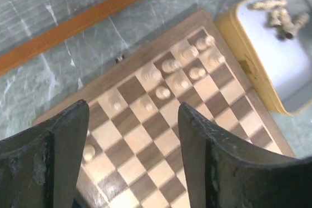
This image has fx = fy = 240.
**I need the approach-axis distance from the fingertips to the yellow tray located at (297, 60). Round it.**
About 8 inches.

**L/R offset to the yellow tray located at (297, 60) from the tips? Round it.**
11 inches right to line up with the yellow tray located at (297, 60).

